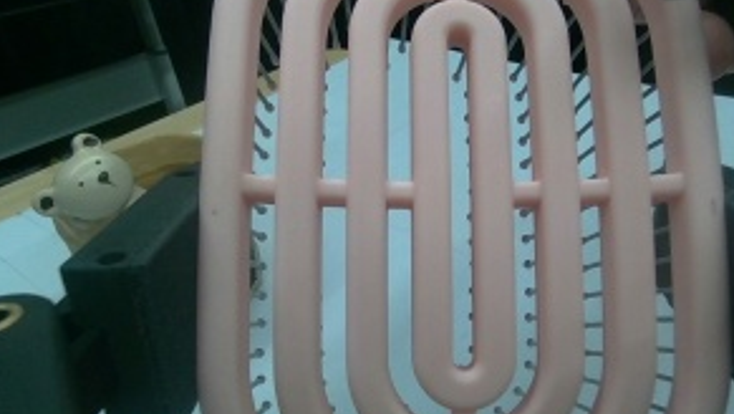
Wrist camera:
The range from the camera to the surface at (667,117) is 7.3 cm.
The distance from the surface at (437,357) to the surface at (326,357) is 19.5 cm.
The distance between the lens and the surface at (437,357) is 7.1 cm.
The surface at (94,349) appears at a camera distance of 6.6 cm.
